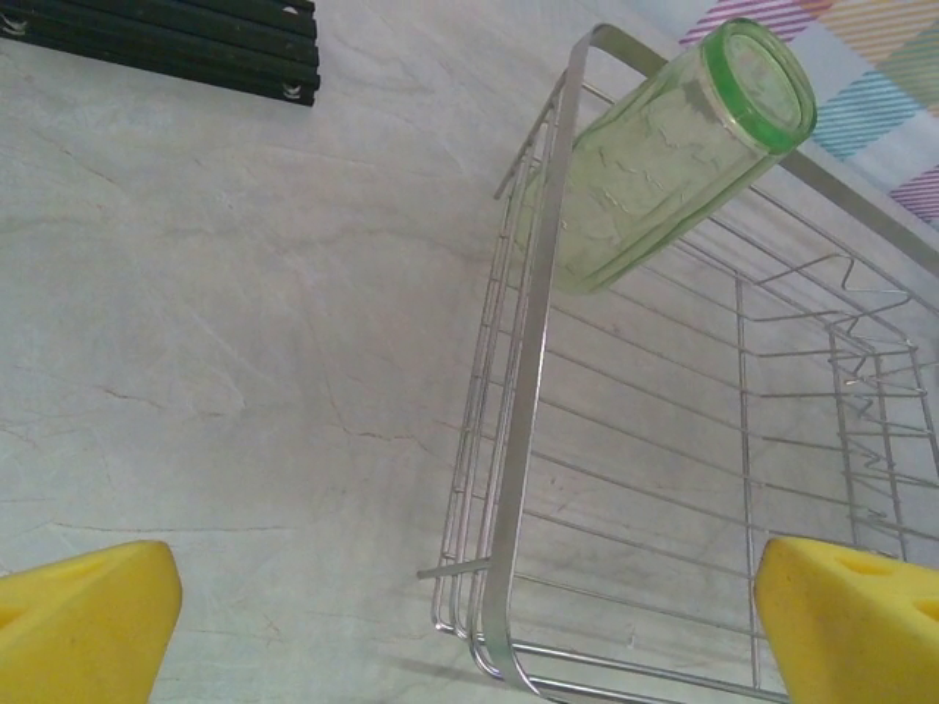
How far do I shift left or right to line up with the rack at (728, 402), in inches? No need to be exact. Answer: Right 8 in
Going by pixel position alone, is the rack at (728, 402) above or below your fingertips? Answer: Above
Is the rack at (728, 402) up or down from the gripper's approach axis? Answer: Down
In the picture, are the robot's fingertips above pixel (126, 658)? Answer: Yes
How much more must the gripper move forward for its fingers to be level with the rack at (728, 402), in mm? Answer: 288 mm
